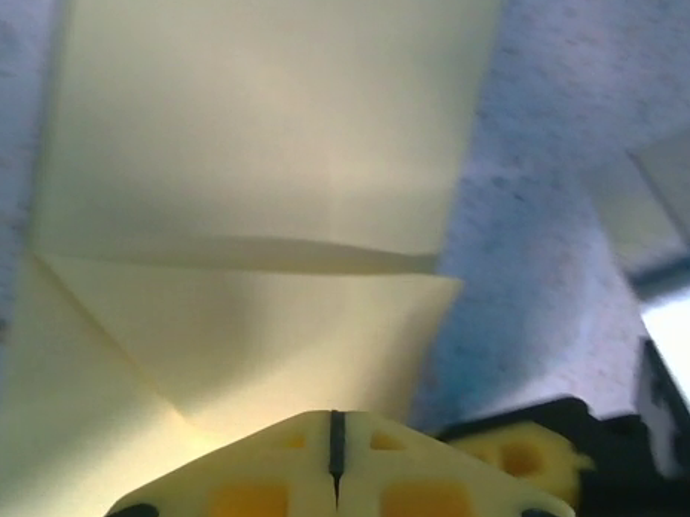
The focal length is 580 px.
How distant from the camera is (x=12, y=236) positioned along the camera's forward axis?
0.079 meters

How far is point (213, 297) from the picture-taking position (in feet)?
0.343

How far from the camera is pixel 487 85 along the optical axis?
145 millimetres

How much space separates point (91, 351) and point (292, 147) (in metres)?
0.050

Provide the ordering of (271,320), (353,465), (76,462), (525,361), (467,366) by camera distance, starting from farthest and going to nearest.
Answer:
(525,361) > (467,366) > (271,320) > (76,462) > (353,465)

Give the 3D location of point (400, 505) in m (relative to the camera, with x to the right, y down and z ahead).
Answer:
(0.007, 0.031, 0.073)

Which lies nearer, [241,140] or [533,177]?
[241,140]

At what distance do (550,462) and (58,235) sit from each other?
108mm

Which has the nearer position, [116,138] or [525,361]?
[116,138]

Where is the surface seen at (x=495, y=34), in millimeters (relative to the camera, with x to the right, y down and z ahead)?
(38, -56, 143)

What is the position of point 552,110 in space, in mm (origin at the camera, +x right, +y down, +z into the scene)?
(61, -44, 170)

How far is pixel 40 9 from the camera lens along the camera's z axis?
74 mm

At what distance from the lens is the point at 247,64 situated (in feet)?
0.320

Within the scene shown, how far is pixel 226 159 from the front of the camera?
0.099 metres

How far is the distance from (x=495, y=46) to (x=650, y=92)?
0.105 metres

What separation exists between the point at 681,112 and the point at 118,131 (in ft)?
0.782

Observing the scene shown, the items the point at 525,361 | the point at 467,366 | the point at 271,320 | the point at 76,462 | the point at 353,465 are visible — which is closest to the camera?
the point at 353,465

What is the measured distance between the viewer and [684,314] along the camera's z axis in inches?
3.05

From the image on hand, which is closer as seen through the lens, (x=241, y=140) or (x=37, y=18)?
(x=37, y=18)

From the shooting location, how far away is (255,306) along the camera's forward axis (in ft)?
0.366

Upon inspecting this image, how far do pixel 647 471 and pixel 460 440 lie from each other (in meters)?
0.041

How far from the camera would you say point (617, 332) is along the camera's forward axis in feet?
0.811

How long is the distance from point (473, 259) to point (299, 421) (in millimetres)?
88
